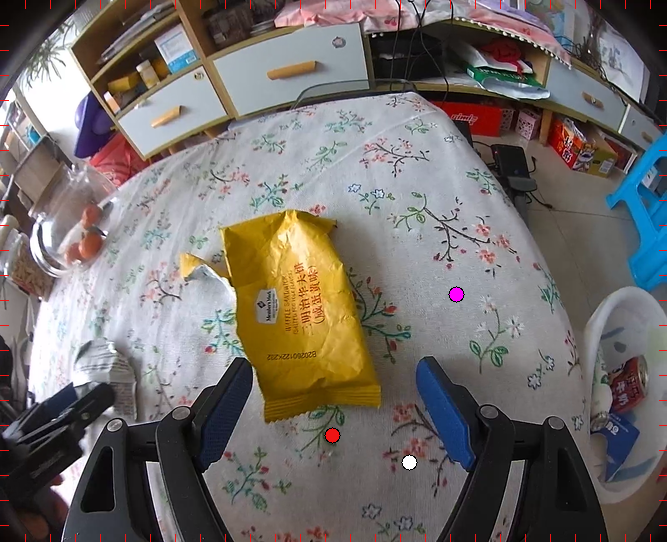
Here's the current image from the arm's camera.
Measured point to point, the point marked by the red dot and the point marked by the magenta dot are 98 mm apart.
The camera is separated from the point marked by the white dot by 99 mm.
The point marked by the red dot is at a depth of 112 mm.
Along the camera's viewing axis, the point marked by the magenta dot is 129 mm out.
